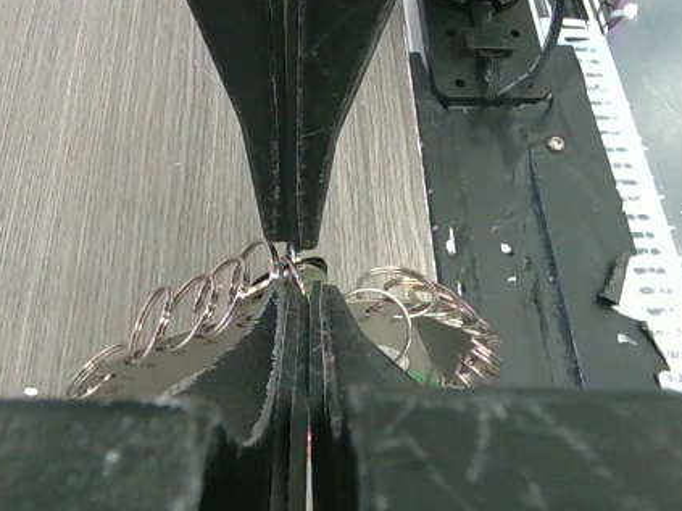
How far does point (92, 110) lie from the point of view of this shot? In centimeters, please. 34.7
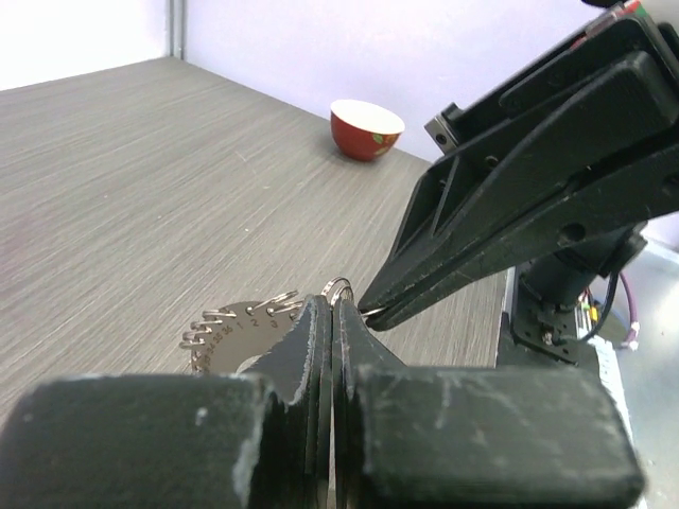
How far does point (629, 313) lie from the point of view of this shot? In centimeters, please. 49.9
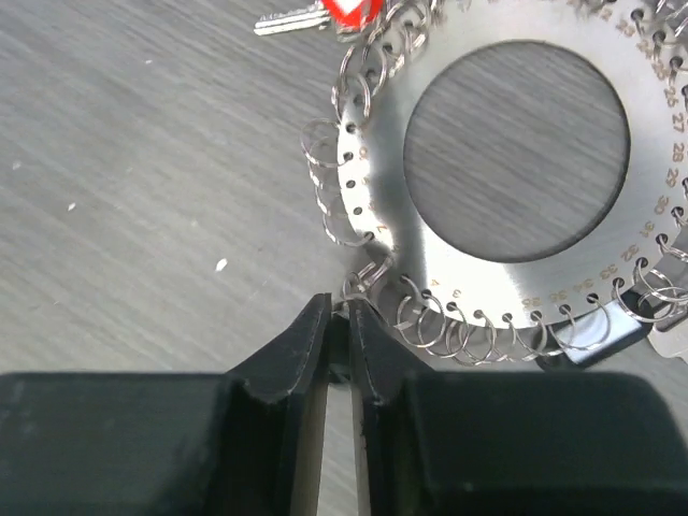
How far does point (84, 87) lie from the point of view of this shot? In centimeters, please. 19.1
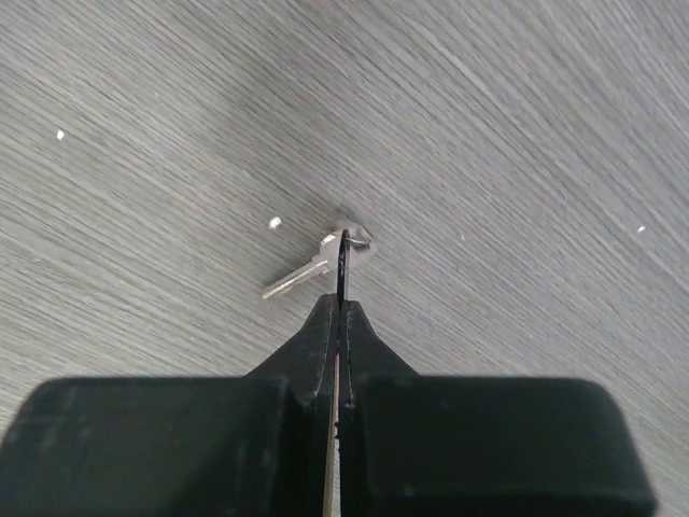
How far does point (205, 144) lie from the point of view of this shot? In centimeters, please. 15.4
